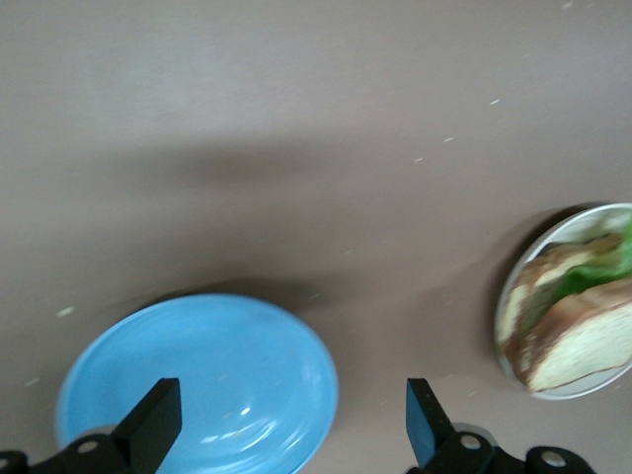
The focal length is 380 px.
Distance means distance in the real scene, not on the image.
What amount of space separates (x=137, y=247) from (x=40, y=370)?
0.12 m

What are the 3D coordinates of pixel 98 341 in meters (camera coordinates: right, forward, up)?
(-0.151, 0.259, -0.068)

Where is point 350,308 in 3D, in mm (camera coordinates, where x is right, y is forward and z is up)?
(26, 322, -57)

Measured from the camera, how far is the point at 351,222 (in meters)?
0.30

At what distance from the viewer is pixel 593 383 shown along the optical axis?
0.39 m

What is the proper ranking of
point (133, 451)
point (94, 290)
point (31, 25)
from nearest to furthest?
point (133, 451), point (31, 25), point (94, 290)

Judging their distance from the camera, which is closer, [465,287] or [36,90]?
[36,90]

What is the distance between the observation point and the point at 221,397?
311 mm

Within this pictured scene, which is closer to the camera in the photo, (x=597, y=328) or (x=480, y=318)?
(x=597, y=328)

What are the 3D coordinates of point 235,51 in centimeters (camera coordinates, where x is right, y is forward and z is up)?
(-5.5, 24.8, 12.4)

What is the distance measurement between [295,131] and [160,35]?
0.337 feet

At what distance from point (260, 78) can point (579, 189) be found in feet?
0.96

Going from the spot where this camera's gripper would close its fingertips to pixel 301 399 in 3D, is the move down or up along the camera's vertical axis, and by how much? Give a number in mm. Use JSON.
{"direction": "down", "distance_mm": 73}

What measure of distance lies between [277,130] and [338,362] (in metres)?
0.20

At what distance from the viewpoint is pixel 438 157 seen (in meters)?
0.30

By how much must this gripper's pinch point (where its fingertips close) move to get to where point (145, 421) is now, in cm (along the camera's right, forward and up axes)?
(-4.5, -4.4, 0.5)

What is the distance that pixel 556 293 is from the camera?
1.023 feet

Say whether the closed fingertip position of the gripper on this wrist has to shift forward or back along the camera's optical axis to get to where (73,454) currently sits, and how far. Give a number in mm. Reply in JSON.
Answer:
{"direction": "back", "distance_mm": 64}

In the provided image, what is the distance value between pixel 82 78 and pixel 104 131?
0.107ft

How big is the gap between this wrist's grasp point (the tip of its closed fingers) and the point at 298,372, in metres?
0.16

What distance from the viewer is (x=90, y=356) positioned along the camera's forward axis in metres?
0.26

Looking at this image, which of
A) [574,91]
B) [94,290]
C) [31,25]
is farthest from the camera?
[574,91]

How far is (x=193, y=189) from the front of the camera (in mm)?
266

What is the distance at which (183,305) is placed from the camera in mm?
276

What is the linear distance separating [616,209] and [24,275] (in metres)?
0.47

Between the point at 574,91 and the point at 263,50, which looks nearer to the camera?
the point at 263,50

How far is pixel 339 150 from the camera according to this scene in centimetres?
28.3
